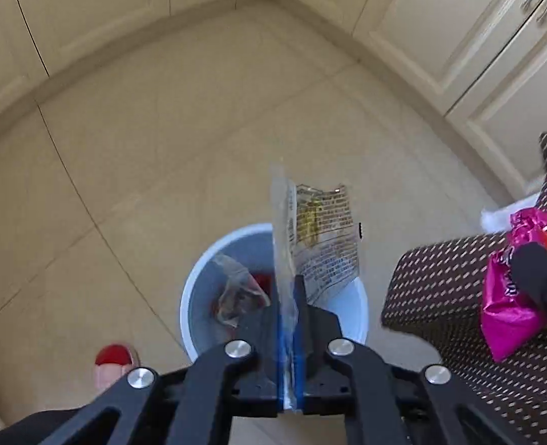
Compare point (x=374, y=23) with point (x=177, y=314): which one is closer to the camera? point (x=177, y=314)
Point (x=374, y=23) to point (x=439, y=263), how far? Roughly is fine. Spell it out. eighty-two centimetres
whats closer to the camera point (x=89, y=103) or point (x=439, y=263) point (x=439, y=263)
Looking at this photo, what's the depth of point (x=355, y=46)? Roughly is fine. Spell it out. ninety-one centimetres
